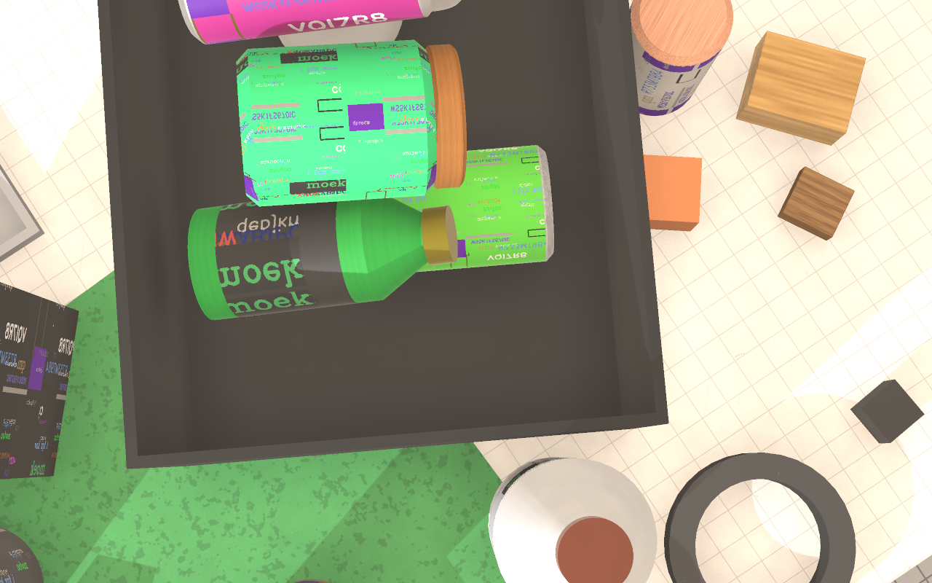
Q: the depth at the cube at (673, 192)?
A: 929 mm
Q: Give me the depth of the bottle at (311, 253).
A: 837 mm
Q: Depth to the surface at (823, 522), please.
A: 928 mm
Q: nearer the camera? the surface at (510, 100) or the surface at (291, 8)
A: The surface at (291, 8)
